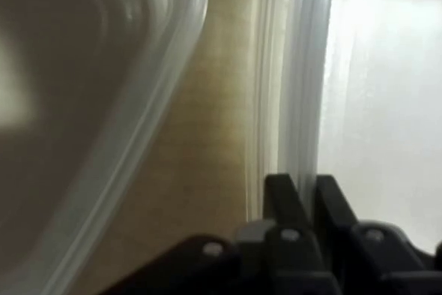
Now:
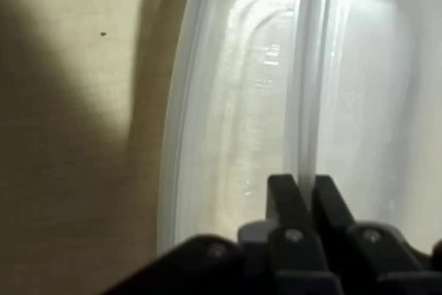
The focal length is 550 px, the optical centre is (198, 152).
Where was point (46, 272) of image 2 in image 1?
out of view
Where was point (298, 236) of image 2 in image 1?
on the gripper
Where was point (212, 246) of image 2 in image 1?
on the gripper
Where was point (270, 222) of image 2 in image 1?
on the gripper
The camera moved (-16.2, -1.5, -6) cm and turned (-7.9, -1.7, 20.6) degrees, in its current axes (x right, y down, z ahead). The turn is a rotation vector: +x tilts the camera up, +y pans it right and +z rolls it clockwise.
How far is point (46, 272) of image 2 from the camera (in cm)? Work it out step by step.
In image 1: out of view, so can't triangulate
Estimated depth ≈ 32.8 cm
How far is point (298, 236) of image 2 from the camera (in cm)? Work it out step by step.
In image 1: it moves with the camera, so can't triangulate
Estimated depth ≈ 12.8 cm
